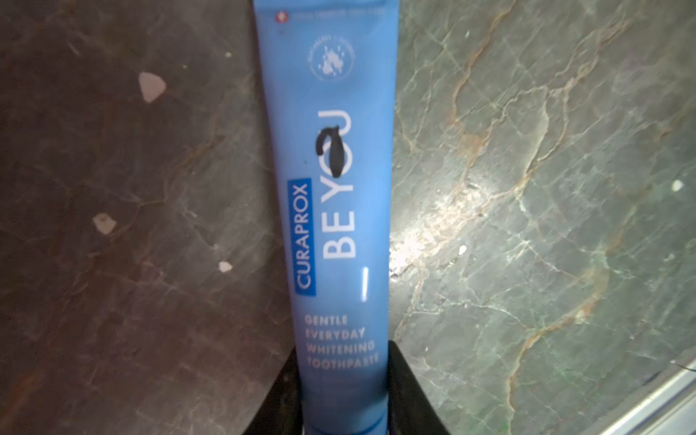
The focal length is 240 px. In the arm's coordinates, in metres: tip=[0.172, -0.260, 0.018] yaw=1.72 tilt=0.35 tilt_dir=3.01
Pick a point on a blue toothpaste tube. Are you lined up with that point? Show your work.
Blue toothpaste tube: at (342, 147)
Where the gripper would land: (346, 354)
Error right in the picture ≈ -0.003 m
Error up in the picture ≈ 0.071 m
Picture right, in the arm's axes = (cos(yaw), sin(yaw)) = (cos(1.72), sin(1.72)) = (-0.149, 0.989)
Picture up, in the arm's axes = (-sin(yaw), cos(yaw)) = (-0.989, -0.149)
Move = error right × picture right + error up × picture up = -0.003 × (-0.149, 0.989) + 0.071 × (-0.989, -0.149) = (-0.070, -0.014) m
Goal = tip + move = (0.172, -0.260) + (-0.070, -0.014) = (0.102, -0.274) m
Distance to move = √((-0.070)² + (-0.014)²) = 0.071 m
Lined up (within 0.02 m)? 0.071 ≥ 0.02, so no
